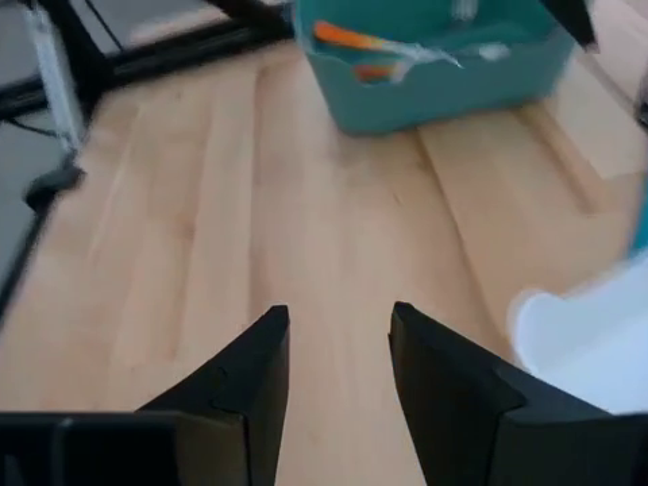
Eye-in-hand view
Checking: how far is point (47, 33) from my camera right now?
1. 228 mm
2. 117 mm
3. 443 mm
Answer: 3.
Are the camera and point (135, 342) separated by more than 100 mm?
1. Yes
2. No
Answer: 1.
Estimate the real-world distance between point (544, 284) and point (110, 389).
1. 408 mm
2. 258 mm
Answer: 2.
quick check: point (137, 104) or point (263, 463) closer to cam?
1. point (137, 104)
2. point (263, 463)
Answer: 2.
I need to know which of point (173, 120) and point (110, 389) is farther from the camera.
1. point (110, 389)
2. point (173, 120)
Answer: 2.
Say how far point (173, 120) is from point (263, 463).
1. 431 mm
2. 278 mm
Answer: 1.
how far away is point (544, 284) from the camera in this shot
1. 473 mm
2. 242 mm
Answer: 2.
What distance is there between point (47, 33) and point (135, 342)?
1. 1131 mm
2. 371 mm
3. 648 mm
4. 212 mm
Answer: 2.
